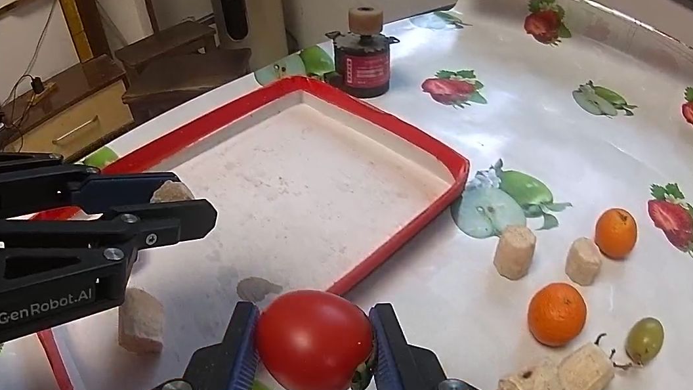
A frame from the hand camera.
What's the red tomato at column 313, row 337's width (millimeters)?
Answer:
30mm
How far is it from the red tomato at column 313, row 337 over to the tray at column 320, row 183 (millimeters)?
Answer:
215mm
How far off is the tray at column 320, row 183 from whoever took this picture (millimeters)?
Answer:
311mm
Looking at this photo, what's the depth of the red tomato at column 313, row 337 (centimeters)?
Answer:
10.3cm
